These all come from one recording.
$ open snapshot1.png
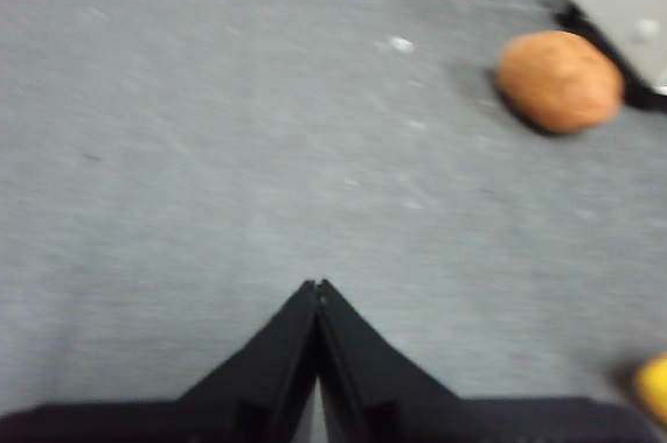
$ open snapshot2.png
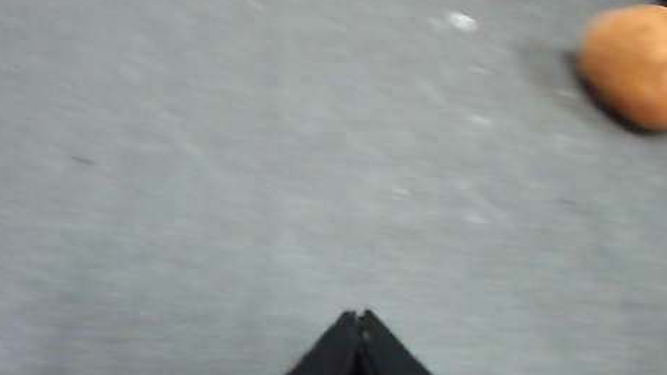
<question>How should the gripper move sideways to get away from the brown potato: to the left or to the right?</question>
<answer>left</answer>
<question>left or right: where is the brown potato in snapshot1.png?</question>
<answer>right</answer>
